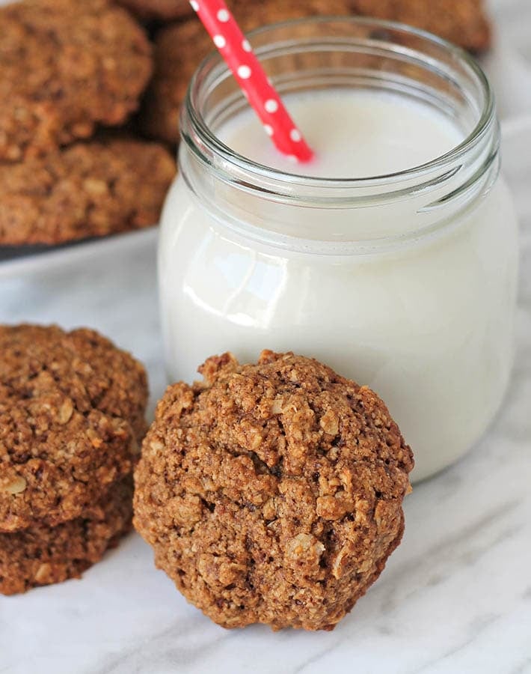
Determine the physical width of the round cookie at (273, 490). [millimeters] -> Close to 60 millimeters.
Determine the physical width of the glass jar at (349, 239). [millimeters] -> Close to 90 millimeters.
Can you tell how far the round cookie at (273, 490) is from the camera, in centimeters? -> That's 29.9 centimeters.
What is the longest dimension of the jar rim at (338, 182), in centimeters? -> I'd say 6.8 centimeters.
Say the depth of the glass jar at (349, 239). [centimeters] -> Roughly 31.1 centimeters from the viewpoint.
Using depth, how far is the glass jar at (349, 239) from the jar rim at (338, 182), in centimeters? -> I get 1.5 centimeters.
